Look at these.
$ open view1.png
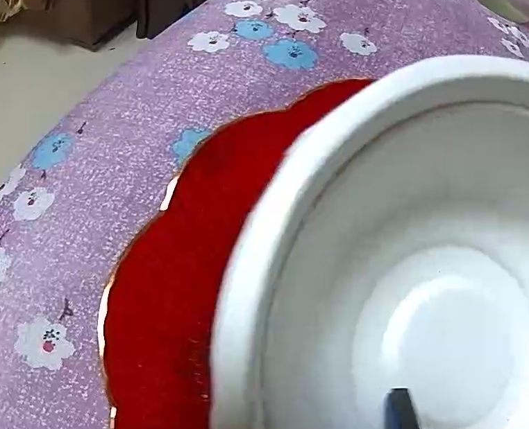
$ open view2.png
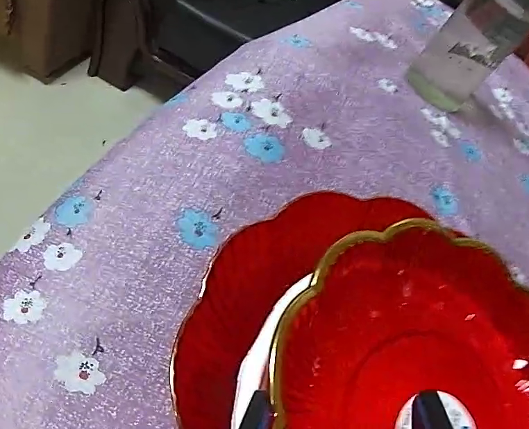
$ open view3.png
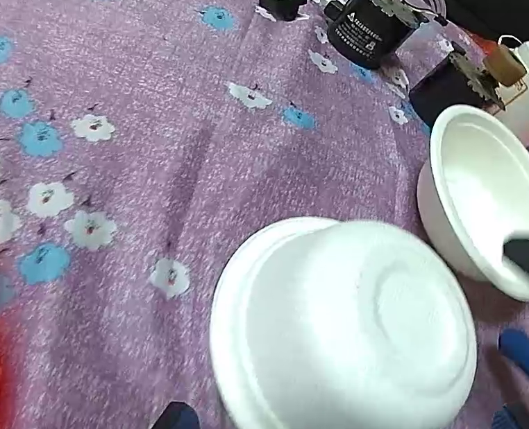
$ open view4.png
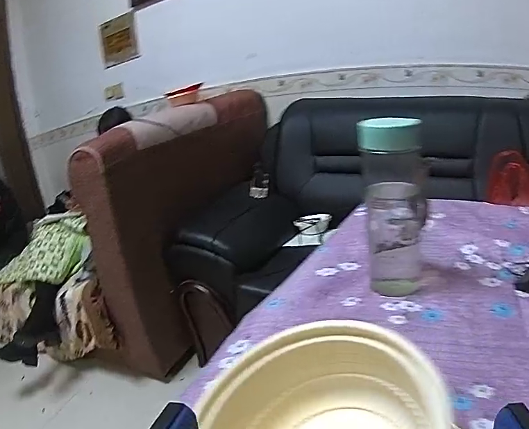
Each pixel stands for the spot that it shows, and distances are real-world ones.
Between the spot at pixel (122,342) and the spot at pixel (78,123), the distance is 68 inches.
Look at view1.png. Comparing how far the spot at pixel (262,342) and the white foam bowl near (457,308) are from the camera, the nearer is the spot at pixel (262,342).
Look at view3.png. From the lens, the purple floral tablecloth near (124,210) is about 7 inches away.
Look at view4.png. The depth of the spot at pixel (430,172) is 57 inches.
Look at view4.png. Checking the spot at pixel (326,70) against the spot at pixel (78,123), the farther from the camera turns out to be the spot at pixel (78,123).
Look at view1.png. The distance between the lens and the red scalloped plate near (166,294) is 4 inches.
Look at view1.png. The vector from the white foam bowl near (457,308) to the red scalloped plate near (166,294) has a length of 3 inches.
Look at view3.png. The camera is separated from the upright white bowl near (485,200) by 11 inches.
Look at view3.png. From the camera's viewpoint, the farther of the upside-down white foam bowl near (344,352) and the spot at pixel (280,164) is the spot at pixel (280,164).
